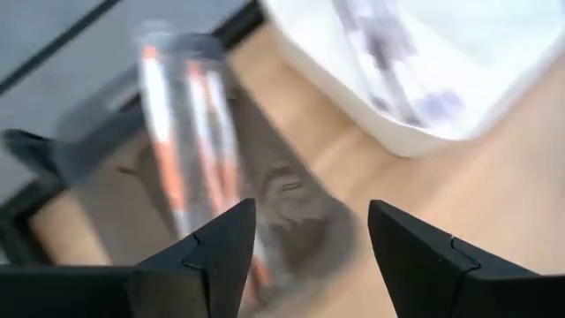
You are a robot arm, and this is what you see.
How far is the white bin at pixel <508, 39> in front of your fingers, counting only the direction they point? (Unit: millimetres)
173 mm

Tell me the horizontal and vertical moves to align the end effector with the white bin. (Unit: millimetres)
185 mm right, 72 mm up

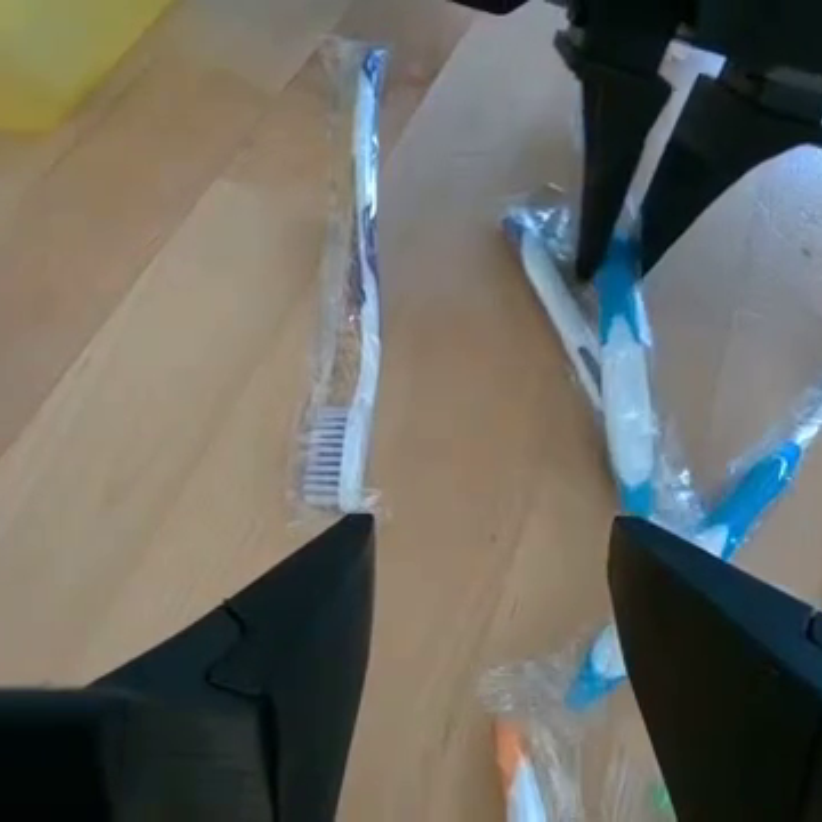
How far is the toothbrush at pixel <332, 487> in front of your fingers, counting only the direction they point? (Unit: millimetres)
93 mm

